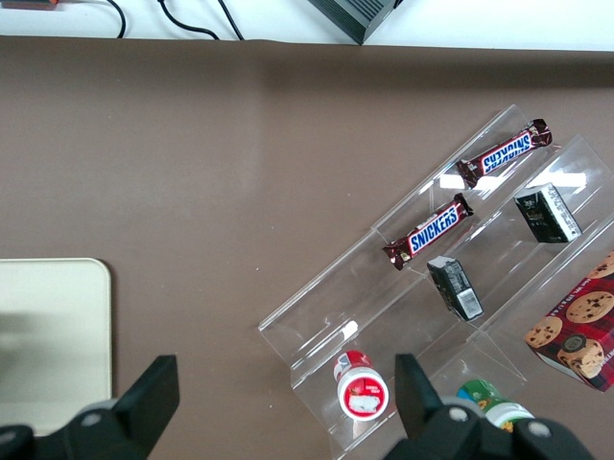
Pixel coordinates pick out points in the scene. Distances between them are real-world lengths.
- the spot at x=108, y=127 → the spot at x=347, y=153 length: 378mm
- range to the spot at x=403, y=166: 616mm
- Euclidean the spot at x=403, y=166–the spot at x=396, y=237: 116mm
